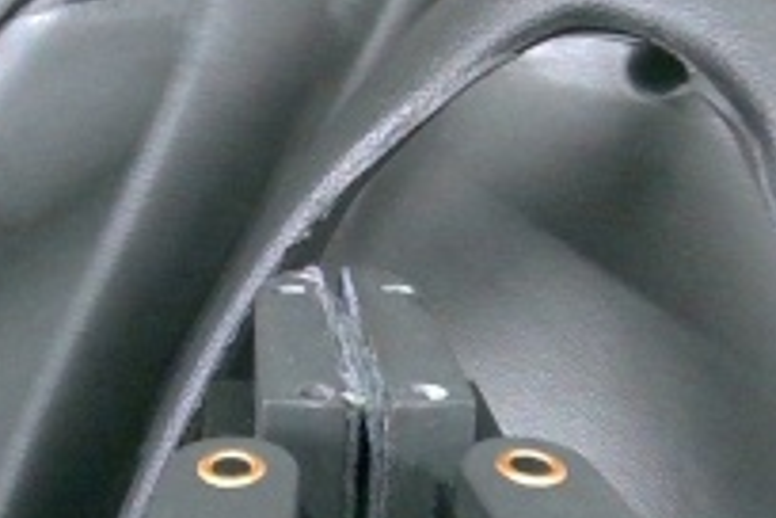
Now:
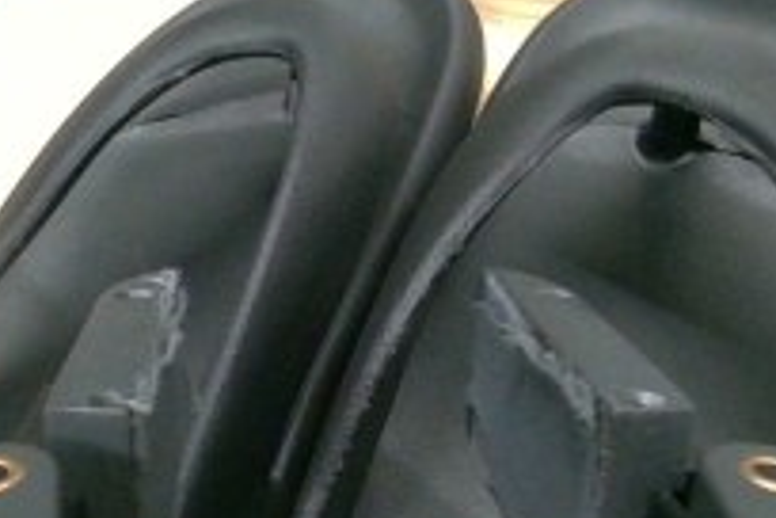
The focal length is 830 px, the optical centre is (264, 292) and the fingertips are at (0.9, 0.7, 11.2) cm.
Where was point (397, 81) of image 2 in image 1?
out of view
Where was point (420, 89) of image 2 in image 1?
out of view
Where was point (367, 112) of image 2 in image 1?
[291, 13]
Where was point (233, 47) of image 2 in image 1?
out of view
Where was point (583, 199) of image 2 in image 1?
[548, 132]
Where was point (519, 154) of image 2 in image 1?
[422, 93]
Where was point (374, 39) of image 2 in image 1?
out of view
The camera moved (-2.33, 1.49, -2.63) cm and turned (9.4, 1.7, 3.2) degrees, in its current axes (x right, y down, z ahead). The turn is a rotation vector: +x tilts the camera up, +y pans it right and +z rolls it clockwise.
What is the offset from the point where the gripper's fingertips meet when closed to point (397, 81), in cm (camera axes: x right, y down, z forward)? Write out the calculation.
Same point in image 1: out of view, so can't triangulate
Depth ≈ 17.1 cm
Right of the camera = (x − centre x) × depth ÷ focal length = (397 − 264) × 17.1 ÷ 830 = 2.7 cm
Down from the camera = (y − centre y) × depth ÷ focal length = (81 − 292) × 17.1 ÷ 830 = -4.3 cm
Offset = (right, down, depth) − fingertips = (2.7, -4.3, 17.1) − (0.9, 0.7, 11.2) = (1.8, -5.0, 5.9) cm
Between the fingers? no
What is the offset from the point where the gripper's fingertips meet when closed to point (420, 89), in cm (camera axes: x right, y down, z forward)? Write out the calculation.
Same point in image 1: out of view, so can't triangulate
Depth ≈ 17.4 cm
Right of the camera = (x − centre x) × depth ÷ focal length = (420 − 264) × 17.4 ÷ 830 = 3.3 cm
Down from the camera = (y − centre y) × depth ÷ focal length = (89 − 292) × 17.4 ÷ 830 = -4.3 cm
Offset = (right, down, depth) − fingertips = (3.3, -4.3, 17.4) − (0.9, 0.7, 11.2) = (2.4, -5.0, 6.2) cm
Between the fingers? no
